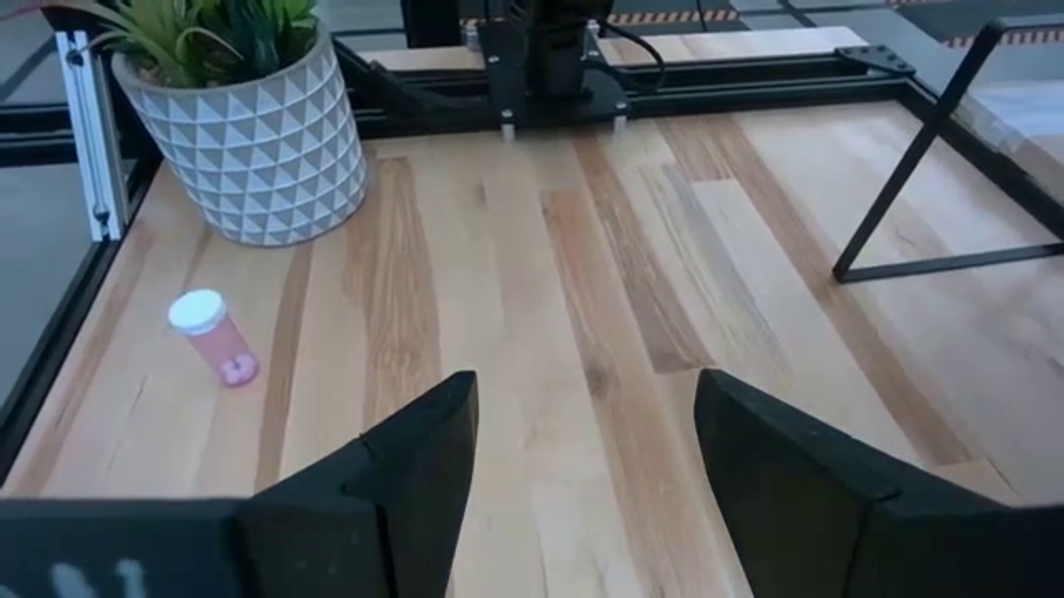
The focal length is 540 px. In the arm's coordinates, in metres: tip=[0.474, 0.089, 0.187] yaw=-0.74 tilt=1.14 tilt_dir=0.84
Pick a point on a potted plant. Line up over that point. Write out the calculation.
Potted plant: pixel (233, 115)
Where the gripper would land: below the image
Error right in the image ≈ -0.196 m
Error up in the image ≈ 0.242 m
Image right, in the arm's axes = (cos(yaw), sin(yaw)) = (cos(-0.74), sin(-0.74)) = (0.738, -0.674)
Image up, in the arm's axes = (-sin(yaw), cos(yaw)) = (0.674, 0.738)
Move = error right * image right + error up * image up = -0.196 * (0.738, -0.674) + 0.242 * (0.674, 0.738) = (0.018, 0.311) m
Target = tip + move = (0.474, 0.089) + (0.018, 0.311) = (0.492, 0.400) m
Distance to move = sqrt(0.018^2 + 0.311^2) = 0.312 m
Lined up to begin with (within 0.02 m)? 0.312 >= 0.02, so no
